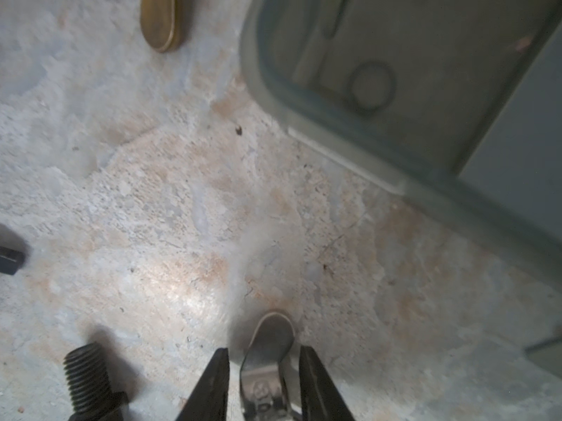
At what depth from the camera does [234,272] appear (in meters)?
0.097

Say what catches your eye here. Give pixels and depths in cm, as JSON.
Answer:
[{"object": "worktop", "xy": [156, 219], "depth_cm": 9.5}, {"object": "silver wing nut", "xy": [270, 339], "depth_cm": 9.3}]

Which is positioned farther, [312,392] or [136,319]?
[136,319]

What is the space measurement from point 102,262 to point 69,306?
2.8 cm

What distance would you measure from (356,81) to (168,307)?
0.111 m

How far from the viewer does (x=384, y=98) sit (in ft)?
0.281

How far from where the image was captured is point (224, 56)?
0.284 feet

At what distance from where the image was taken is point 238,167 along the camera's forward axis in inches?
3.59

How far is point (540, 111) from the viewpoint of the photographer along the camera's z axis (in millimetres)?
85

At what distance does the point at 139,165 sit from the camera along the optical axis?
0.092 meters

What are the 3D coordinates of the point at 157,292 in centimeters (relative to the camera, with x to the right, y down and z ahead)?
(-5.5, 3.4, 9.9)

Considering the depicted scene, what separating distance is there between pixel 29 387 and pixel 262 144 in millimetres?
164

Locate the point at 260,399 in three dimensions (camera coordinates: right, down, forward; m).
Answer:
(-0.008, 0.067, 0.085)

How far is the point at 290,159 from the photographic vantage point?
9.0 cm

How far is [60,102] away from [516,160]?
0.549ft

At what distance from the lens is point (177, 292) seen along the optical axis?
9.8 centimetres
